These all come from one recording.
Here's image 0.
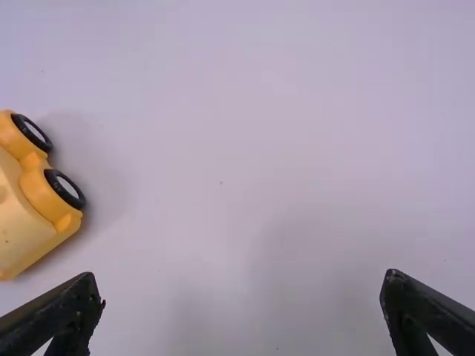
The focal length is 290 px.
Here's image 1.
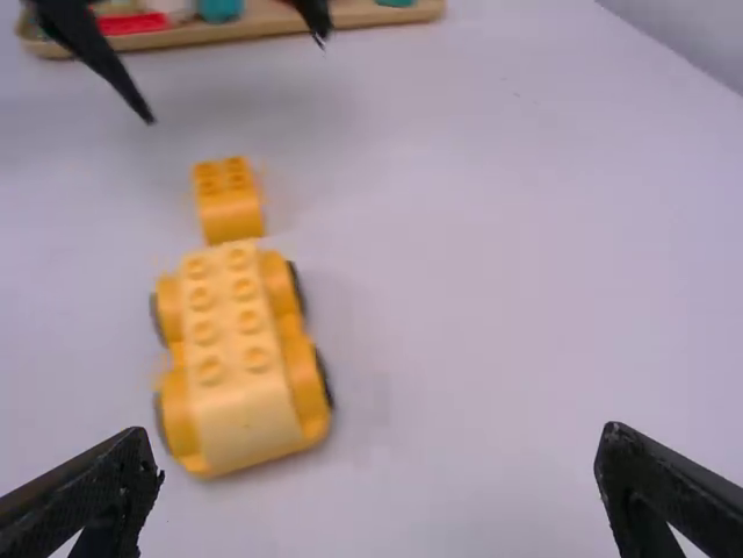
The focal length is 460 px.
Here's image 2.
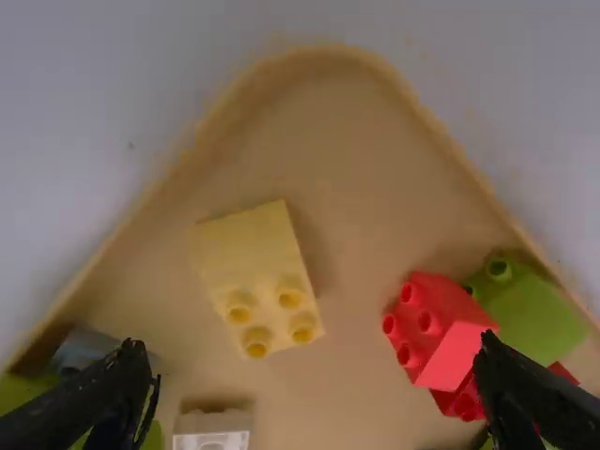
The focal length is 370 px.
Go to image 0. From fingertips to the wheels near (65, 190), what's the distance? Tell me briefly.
It's 0.114m.
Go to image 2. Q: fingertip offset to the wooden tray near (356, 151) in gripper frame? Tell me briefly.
Move the gripper 0.016m right, 0.042m up and 0.050m forward.
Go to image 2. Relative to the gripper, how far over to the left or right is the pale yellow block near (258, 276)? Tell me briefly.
My estimate is 0.016m left.
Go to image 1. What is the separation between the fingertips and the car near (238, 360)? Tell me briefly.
roughly 0.079m
